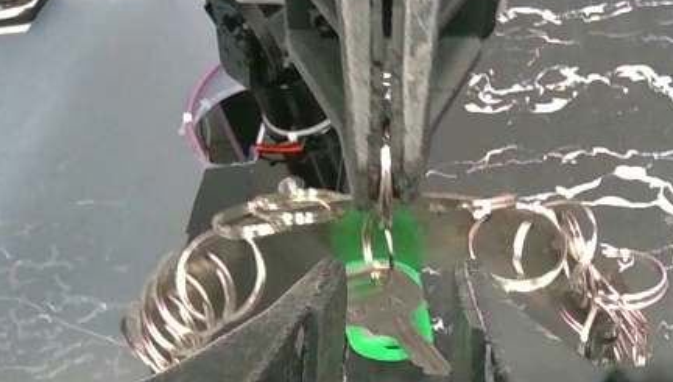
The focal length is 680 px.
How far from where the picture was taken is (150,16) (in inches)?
28.98

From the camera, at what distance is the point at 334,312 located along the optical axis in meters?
0.137

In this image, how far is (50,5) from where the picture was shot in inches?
31.53

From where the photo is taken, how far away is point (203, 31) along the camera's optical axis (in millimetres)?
689

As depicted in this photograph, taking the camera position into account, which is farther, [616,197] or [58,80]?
[58,80]

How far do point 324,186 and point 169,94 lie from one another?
211mm

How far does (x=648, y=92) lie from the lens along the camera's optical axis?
484 mm

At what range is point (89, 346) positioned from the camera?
46.5 cm

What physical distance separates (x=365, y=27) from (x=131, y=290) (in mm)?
395

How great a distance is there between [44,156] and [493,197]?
392 millimetres

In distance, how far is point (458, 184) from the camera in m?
0.474

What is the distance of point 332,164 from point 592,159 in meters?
0.191

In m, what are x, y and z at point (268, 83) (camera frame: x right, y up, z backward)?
(-0.044, 0.073, -0.472)

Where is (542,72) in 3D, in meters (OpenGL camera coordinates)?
(0.167, 0.096, -0.529)

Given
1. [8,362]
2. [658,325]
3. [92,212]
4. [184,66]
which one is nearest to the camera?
[658,325]

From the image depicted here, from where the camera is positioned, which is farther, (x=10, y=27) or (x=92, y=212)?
(x=10, y=27)

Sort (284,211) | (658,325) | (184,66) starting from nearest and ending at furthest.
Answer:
(284,211), (658,325), (184,66)

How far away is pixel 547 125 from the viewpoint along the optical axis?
489 millimetres

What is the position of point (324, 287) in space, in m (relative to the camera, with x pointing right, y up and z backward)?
(-0.002, -0.018, -0.129)

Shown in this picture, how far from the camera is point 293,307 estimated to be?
113 millimetres

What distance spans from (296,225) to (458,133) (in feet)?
1.199

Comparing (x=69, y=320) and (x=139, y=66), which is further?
(x=139, y=66)

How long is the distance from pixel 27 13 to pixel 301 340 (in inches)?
30.48
